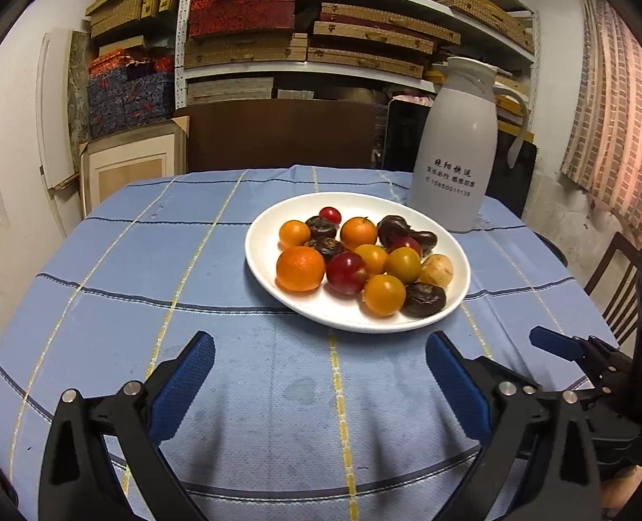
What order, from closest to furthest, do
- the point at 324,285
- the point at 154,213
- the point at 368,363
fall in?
the point at 368,363
the point at 324,285
the point at 154,213

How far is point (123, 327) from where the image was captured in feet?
0.649

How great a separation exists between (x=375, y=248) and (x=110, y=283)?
320 mm

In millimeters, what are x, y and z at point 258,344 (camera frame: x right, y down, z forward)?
(-53, 72, 210)

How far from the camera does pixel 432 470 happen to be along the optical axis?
126 millimetres

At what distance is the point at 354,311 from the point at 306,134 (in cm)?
99.5

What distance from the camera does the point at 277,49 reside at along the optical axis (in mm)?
798

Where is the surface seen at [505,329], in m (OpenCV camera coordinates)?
(0.211, 0.078, 0.234)

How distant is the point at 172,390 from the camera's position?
69mm

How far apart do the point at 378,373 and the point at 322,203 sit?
0.850 ft

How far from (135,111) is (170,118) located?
0.750 feet

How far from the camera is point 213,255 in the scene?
0.991 ft

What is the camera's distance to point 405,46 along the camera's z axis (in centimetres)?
80.1

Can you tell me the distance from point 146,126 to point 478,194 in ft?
4.097

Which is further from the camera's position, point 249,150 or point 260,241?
point 249,150

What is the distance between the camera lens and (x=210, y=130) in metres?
0.948

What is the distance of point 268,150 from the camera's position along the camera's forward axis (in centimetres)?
104.1

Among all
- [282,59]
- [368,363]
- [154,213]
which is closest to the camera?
[368,363]

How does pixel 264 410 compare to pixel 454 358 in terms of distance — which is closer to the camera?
pixel 454 358

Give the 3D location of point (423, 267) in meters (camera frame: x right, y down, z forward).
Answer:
(0.108, 0.007, 0.260)

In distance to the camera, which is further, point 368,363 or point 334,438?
point 368,363

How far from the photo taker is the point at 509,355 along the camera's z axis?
20.5cm

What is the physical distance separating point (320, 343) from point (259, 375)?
0.196 ft
